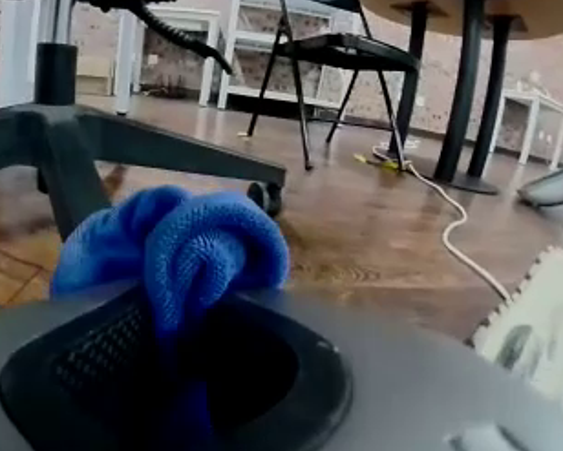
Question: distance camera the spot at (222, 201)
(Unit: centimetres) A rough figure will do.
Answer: From the lens, the spot at (222, 201) is about 9 cm away.

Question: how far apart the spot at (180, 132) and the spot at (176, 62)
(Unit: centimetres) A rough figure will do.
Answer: From the spot at (180, 132) to the spot at (176, 62) it is 178 cm.

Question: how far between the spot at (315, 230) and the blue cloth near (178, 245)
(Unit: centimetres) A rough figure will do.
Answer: The distance of the spot at (315, 230) from the blue cloth near (178, 245) is about 42 cm.

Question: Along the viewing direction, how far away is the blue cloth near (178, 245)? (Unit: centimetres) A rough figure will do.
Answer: The estimated depth of the blue cloth near (178, 245) from the camera is 8 cm.

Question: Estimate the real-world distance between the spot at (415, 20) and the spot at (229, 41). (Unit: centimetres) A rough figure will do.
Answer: The distance of the spot at (415, 20) from the spot at (229, 41) is about 126 cm.

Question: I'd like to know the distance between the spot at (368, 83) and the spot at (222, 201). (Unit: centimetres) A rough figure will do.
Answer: The spot at (368, 83) and the spot at (222, 201) sit about 302 cm from each other.

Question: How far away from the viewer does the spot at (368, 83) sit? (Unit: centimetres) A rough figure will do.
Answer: Measured from the camera, the spot at (368, 83) is 262 cm away.

